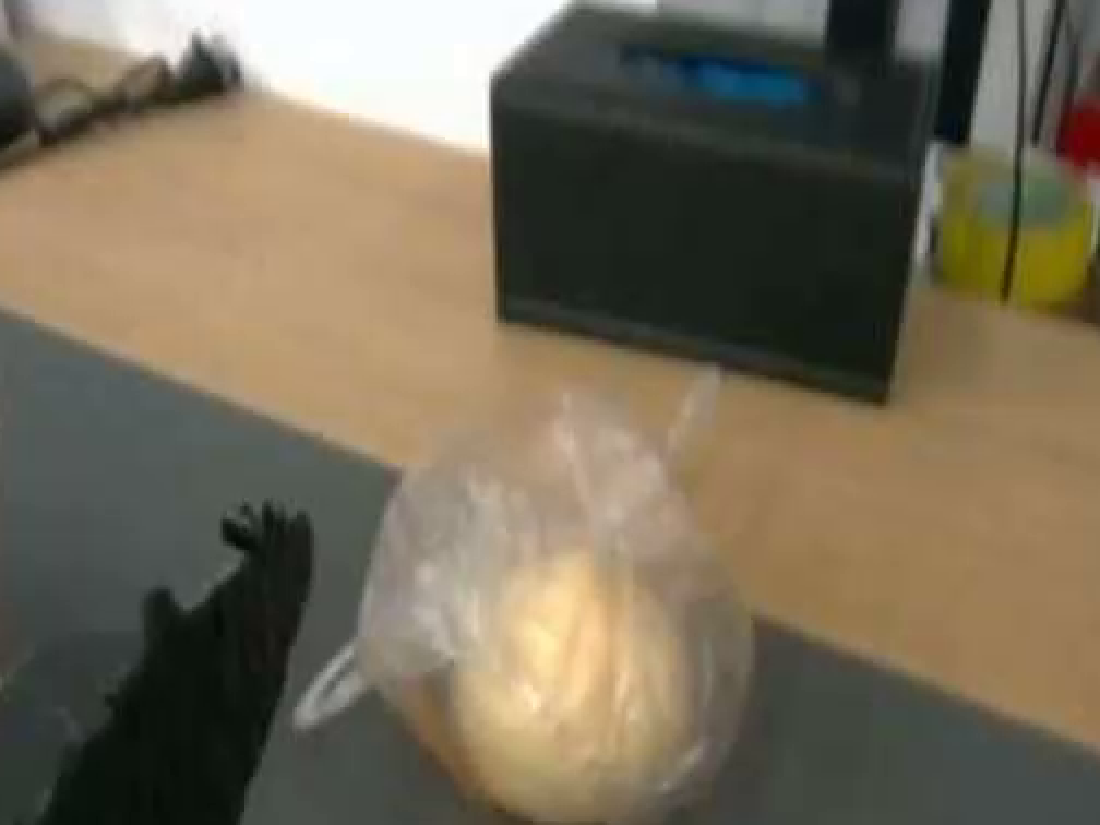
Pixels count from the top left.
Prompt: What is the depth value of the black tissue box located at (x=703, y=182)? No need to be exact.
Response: I'd estimate 484 mm.

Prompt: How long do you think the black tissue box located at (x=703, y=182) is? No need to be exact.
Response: I make the black tissue box located at (x=703, y=182) about 198 mm.

